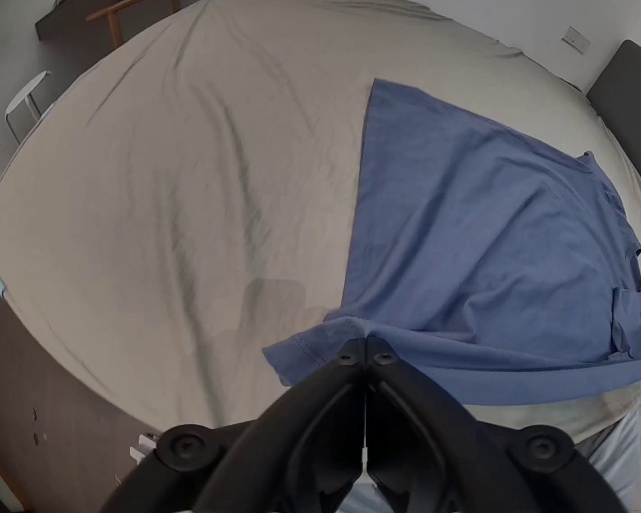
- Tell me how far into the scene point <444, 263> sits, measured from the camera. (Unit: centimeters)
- That's 20.4 centimeters.
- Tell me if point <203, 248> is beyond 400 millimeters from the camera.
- no
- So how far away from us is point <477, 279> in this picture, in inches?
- I'd estimate 7.9 inches.
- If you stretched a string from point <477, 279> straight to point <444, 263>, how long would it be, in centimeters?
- Straight line: 3.7 centimeters.
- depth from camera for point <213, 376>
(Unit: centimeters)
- About 21.7 centimeters.
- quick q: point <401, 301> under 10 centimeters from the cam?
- no
